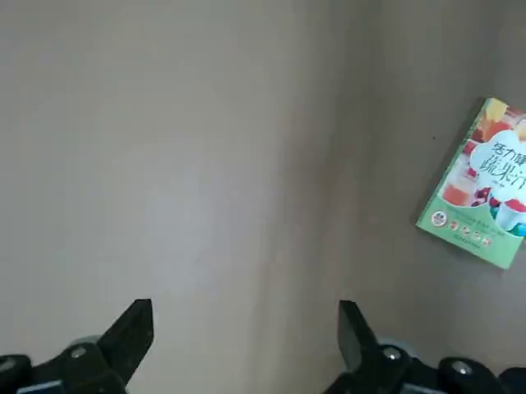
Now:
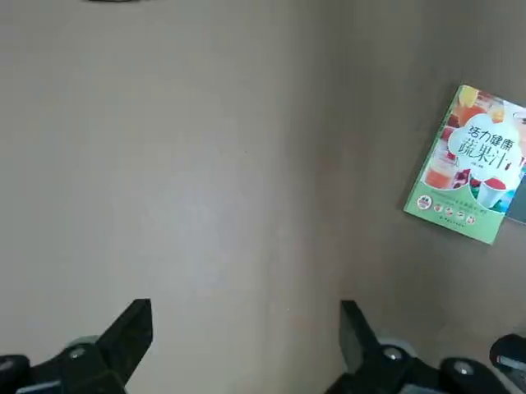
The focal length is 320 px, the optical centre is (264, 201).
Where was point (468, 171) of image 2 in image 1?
[488, 189]
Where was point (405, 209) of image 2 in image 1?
[418, 224]
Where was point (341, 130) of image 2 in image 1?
[358, 134]
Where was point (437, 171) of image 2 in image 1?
[456, 186]
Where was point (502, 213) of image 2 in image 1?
[520, 237]
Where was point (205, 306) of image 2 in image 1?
[197, 310]
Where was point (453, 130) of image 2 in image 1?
[476, 144]
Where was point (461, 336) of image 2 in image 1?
hidden
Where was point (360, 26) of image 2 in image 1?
[388, 26]
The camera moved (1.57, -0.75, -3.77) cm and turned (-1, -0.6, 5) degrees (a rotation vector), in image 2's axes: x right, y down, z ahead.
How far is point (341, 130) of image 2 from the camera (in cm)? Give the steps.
In image 1: (358, 134)
Lens distortion: small
Without the rotation = (358, 134) rotated by (1, 0.6, -5) degrees = (356, 120)
Disparity in x = 356 − 341 = 15 px
Pixels from centre = 356 − 264 = 92 px
Depth = (focal length × move right − pixels from centre × move ahead) ÷ disparity = (320 × 1.57 − 92 × (-3.77)) ÷ 15 = (502.4 − (-346.84)) ÷ 15 = 849.24 ÷ 15 = 56.6 cm
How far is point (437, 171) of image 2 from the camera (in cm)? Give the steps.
In image 1: (456, 186)
Lens distortion: small
Without the rotation = (456, 186) rotated by (1, 0.6, -5) degrees = (459, 163)
Disparity in x = 459 − 437 = 22 px
Pixels from centre = 459 − 264 = 195 px
Depth = (focal length × move right − pixels from centre × move ahead) ÷ disparity = (320 × 1.57 − 195 × (-3.77)) ÷ 22 = (502.4 − (-735.15)) ÷ 22 = 1237.55 ÷ 22 = 56.3 cm
